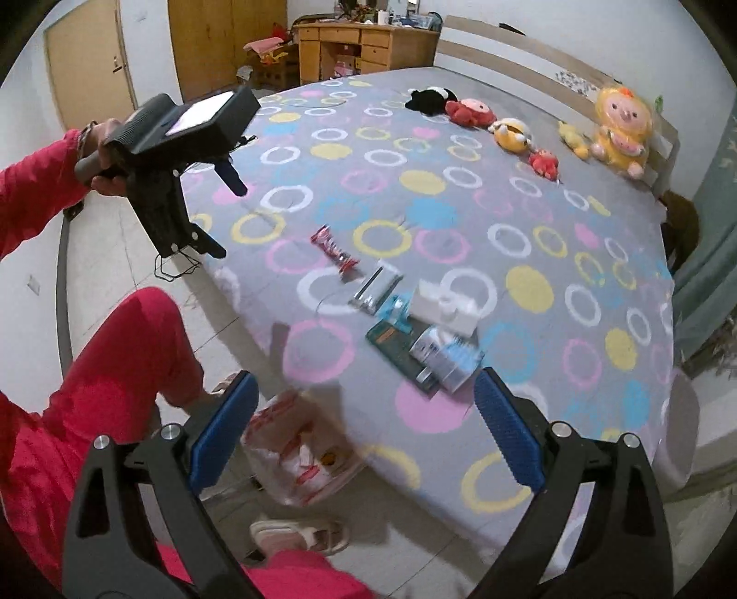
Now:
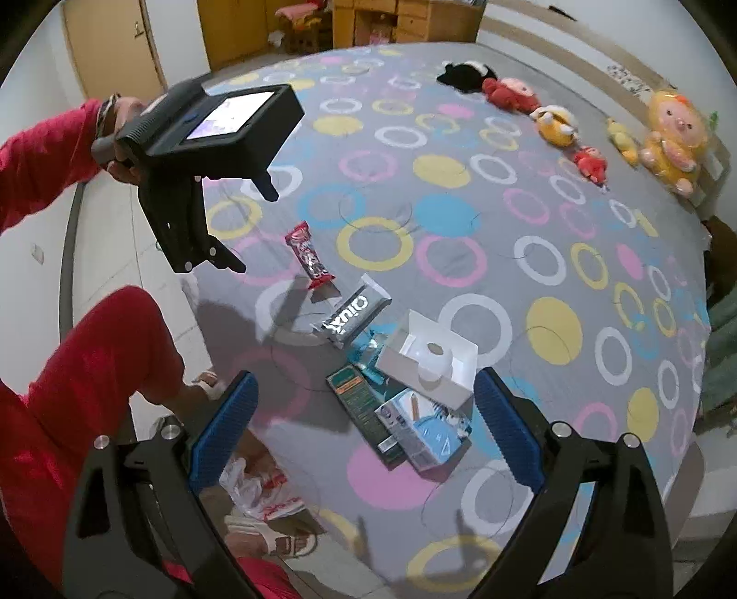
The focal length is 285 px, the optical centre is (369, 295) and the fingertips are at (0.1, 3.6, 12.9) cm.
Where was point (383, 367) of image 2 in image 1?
[413, 311]
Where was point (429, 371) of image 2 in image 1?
[447, 307]
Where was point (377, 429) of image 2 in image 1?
[413, 365]
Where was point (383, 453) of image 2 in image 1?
[421, 384]
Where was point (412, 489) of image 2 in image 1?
[449, 414]
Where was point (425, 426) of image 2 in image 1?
[451, 349]
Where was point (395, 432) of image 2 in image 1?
[429, 362]
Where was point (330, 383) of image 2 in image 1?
[369, 337]
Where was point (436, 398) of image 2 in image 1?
[455, 329]
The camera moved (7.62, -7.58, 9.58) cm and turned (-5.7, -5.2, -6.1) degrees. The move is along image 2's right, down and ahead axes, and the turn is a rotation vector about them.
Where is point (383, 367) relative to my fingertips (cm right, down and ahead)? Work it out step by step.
In image 1: (413, 311)
Lens distortion: small
Corrected for the turn = (413, 311) rotated by (5.7, 5.2, 6.1) degrees = (439, 289)
Shift in y = 289 - 367 = -78 px
Pixels from centre = 289 - 295 = -6 px
Depth = (focal length × move down - pixels from centre × move ahead) / shift = (285 × (-7.58) - (-6) × 9.58) / (-78) = (-2160.3 - (-57.48)) / (-78) = -2102.82 / (-78) = 27.0 cm
Right of the camera = (x - centre x) × depth / focal length = (383 - 369) × 27.0 / 285 = 1.3 cm
Down from the camera = (y - centre y) × depth / focal length = (367 - 295) × 27.0 / 285 = 6.8 cm
Offset = (right, down, depth) - fingertips = (1.3, 6.8, 27.0) - (0.1, 3.6, 12.9) = (1.2, 3.2, 14.1) cm
Is that point where the fingertips would close? no
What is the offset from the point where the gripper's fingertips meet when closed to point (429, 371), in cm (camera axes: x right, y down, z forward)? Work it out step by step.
In image 1: (447, 307)
Lens distortion: small
Corrected for the turn = (447, 307) rotated by (5.7, 5.2, 6.1) degrees = (475, 288)
Shift in y = 288 - 371 = -83 px
Pixels from centre = 288 - 295 = -7 px
Depth = (focal length × move down - pixels from centre × move ahead) / shift = (285 × (-7.58) - (-7) × 9.58) / (-83) = (-2160.3 - (-67.06)) / (-83) = -2093.24 / (-83) = 25.2 cm
Right of the camera ≈ 5.6 cm
Down from the camera ≈ 7.0 cm
Offset = (right, down, depth) - fingertips = (5.6, 7.0, 25.2) - (0.1, 3.6, 12.9) = (5.5, 3.4, 12.3) cm
Is that point where the fingertips would close? no
